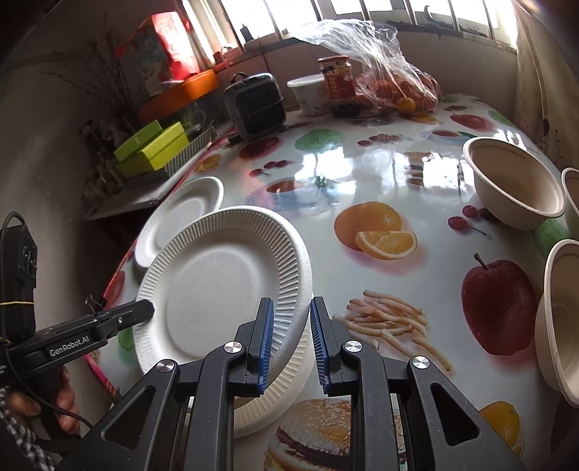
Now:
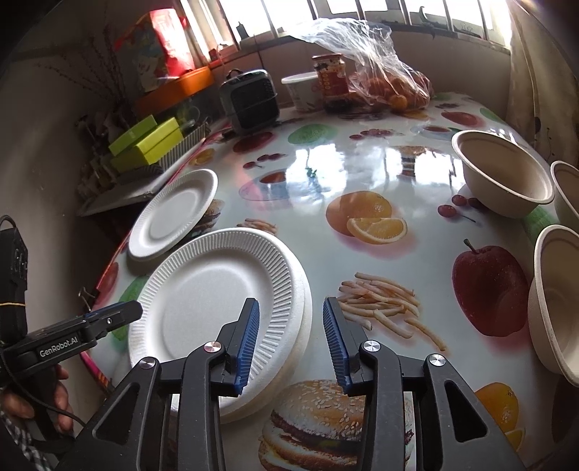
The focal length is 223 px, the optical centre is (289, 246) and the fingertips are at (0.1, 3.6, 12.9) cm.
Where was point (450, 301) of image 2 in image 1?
[458, 320]
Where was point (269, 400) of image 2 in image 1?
[276, 416]
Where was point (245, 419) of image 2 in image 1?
[253, 435]
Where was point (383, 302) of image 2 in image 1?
[391, 321]
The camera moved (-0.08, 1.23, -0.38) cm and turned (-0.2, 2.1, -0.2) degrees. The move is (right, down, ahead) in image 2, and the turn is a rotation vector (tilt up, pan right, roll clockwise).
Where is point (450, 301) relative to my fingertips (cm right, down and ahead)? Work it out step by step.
Same point in image 1: (458, 320)
Lens distortion: too large to triangulate
Depth ~ 12.6 cm
Right of the camera ~ 11.6 cm
Down from the camera ~ 4.0 cm
From the fingertips = (right, down, depth) - fingertips = (11.6, 4.0, 12.6) - (0.1, 3.6, 12.9) = (11.5, 0.4, -0.3) cm
Between the fingers? no
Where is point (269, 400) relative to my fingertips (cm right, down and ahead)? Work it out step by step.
Same point in image 1: (276, 416)
Lens distortion: too large to triangulate
Depth ~ 11.1 cm
Right of the camera ~ -1.2 cm
Down from the camera ~ 9.3 cm
From the fingertips = (right, down, depth) - fingertips = (-1.2, 9.3, 11.1) - (0.1, 3.6, 12.9) = (-1.3, 5.7, -1.8) cm
Between the fingers? no
